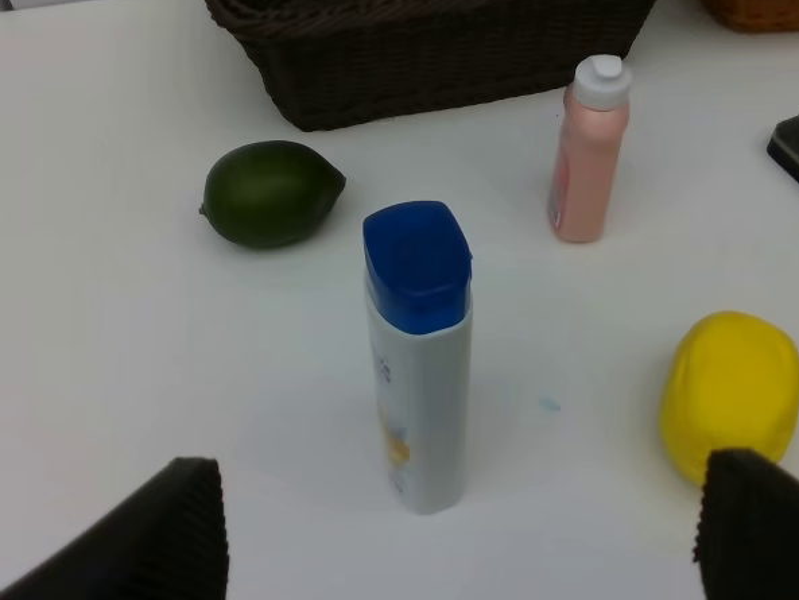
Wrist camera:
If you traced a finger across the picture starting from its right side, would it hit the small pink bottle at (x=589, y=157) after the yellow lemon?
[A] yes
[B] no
A
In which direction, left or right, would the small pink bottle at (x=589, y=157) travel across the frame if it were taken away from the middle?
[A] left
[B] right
B
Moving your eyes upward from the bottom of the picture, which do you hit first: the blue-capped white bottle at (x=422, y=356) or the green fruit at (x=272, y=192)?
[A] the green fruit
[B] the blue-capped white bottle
B
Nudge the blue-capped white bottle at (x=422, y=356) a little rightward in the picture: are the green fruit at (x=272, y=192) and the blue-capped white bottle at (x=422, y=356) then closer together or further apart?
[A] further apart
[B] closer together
A
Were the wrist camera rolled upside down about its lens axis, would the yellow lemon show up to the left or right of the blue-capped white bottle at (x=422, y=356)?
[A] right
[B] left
B
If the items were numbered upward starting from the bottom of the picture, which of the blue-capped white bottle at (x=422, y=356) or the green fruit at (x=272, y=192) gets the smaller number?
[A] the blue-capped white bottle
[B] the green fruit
A
